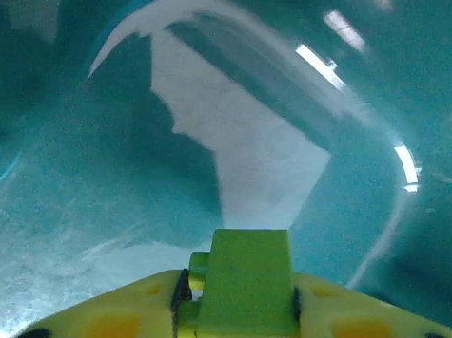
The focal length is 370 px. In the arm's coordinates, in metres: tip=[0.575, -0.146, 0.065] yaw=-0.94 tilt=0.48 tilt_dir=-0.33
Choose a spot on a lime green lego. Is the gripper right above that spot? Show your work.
Lime green lego: pixel (245, 290)
Going straight down, the gripper lands at: (236, 291)
Gap right in the picture ≈ -0.002 m
Gap up in the picture ≈ 0.009 m
Picture right, in the arm's axes = (cos(yaw), sin(yaw)) = (cos(-0.94), sin(-0.94)) = (0.590, -0.808)
Picture up, in the arm's axes = (-sin(yaw), cos(yaw)) = (0.808, 0.590)
Move = gap right × picture right + gap up × picture up = -0.002 × (0.590, -0.808) + 0.009 × (0.808, 0.590) = (0.006, 0.007) m
New position = tip + move = (0.575, -0.146) + (0.006, 0.007) = (0.581, -0.139) m
Length of the move = √(0.006² + 0.007²) = 0.009 m
Lined up (within 0.02 m)? 0.009 < 0.02, so yes
